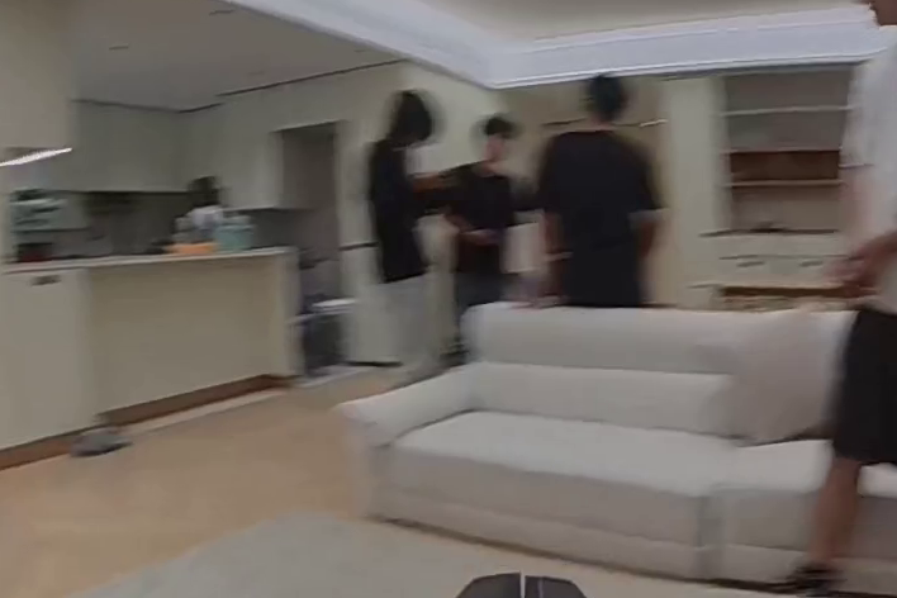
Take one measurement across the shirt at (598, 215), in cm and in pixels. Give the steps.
True span ≈ 71.0 cm
Edges: (598, 129), (598, 305)
Apparent span = 305 - 129 = 176 px
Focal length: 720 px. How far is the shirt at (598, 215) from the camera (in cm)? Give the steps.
Depth = focal length * true span / apparent span = 720 * 71.0 / 176 = 290.5 cm
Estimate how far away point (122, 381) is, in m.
3.772
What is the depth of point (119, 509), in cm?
257.8
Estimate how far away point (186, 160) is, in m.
6.635
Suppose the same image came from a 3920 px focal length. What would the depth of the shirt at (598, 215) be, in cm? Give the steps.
Depth = focal length * true span / apparent span = 3920 * 71.0 / 176 = 1581.4 cm
